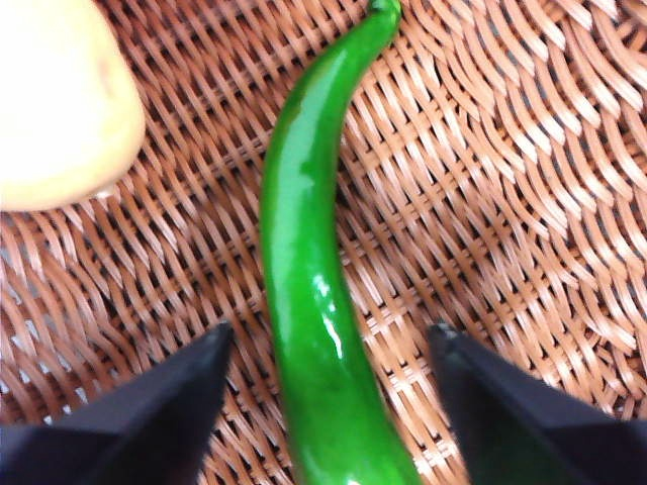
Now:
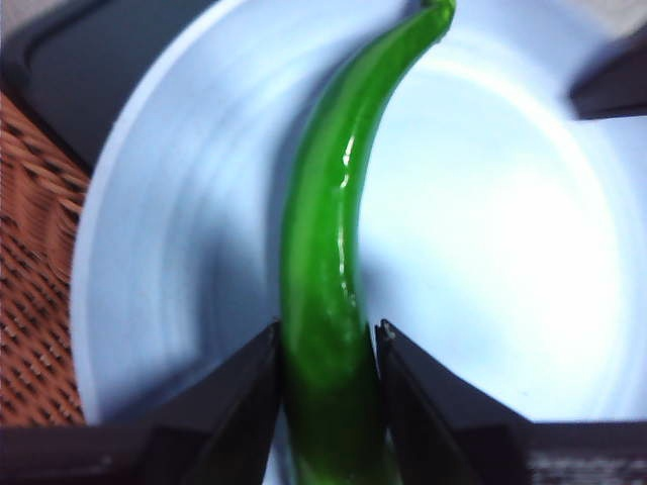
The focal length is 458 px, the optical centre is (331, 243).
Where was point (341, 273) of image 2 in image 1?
moved
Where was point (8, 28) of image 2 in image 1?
out of view
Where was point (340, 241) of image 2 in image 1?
moved
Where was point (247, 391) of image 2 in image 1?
on the gripper
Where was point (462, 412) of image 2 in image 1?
on the gripper
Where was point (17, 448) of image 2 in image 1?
on the gripper
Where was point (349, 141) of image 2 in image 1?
moved
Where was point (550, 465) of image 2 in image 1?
on the gripper
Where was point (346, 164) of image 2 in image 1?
moved
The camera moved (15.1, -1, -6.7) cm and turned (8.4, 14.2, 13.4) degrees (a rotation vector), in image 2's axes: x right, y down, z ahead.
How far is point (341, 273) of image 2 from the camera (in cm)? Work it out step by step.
Match in image 1: it moved, so can't triangulate
Depth: about 11.9 cm
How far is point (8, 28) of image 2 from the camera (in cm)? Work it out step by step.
Match in image 1: out of view, so can't triangulate
Depth: about 25.0 cm
